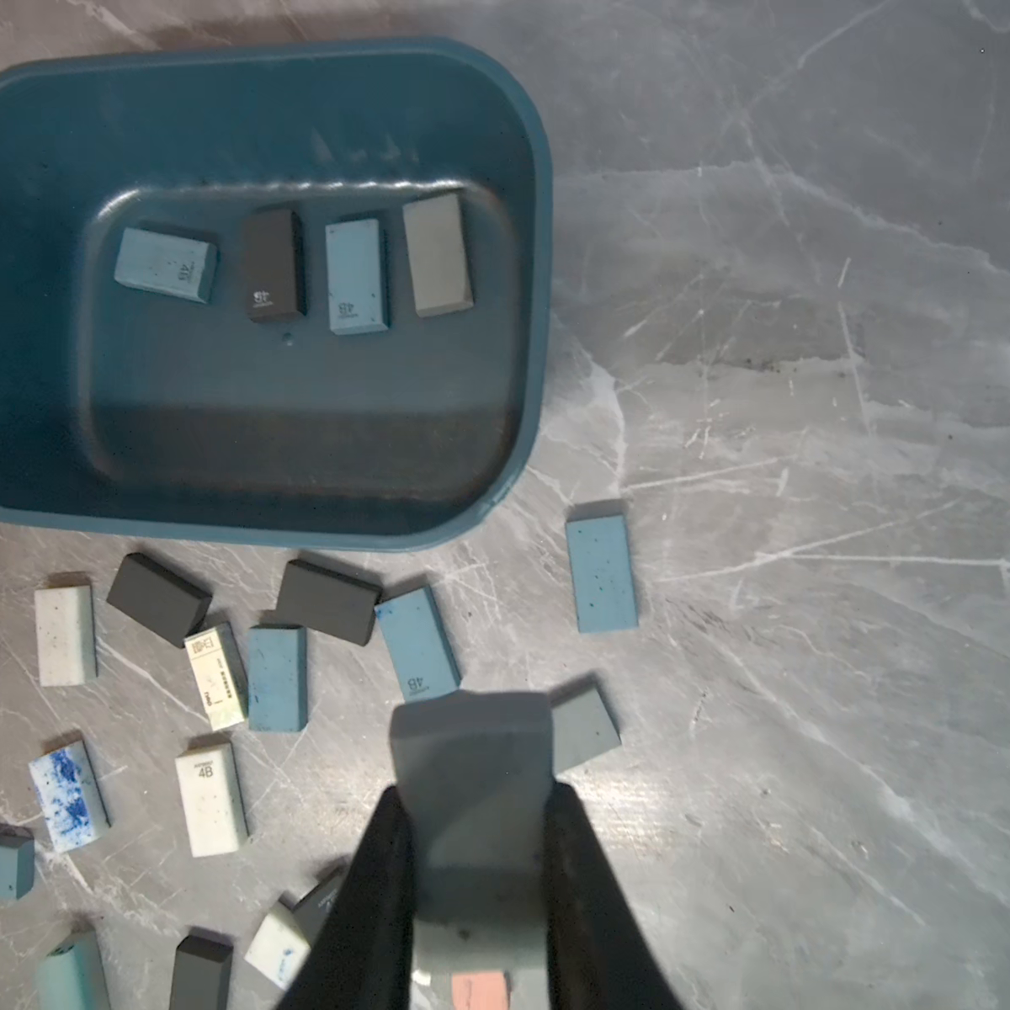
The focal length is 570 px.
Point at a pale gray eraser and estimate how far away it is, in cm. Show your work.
Location: (435, 240)
Endpoints: (430, 199), (445, 312)
Size in pixels = √((445 − 430)² + (312 − 199)²) = 114 px
True size ≈ 4.7 cm
Depth = focal length × true size ÷ size in pixels = 570 × 4.7 ÷ 114 = 23.5 cm
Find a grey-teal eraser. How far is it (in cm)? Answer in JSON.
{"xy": [166, 264], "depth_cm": 26.3}
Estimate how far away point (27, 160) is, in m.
0.24
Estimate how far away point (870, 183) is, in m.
0.23
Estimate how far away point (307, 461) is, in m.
0.26
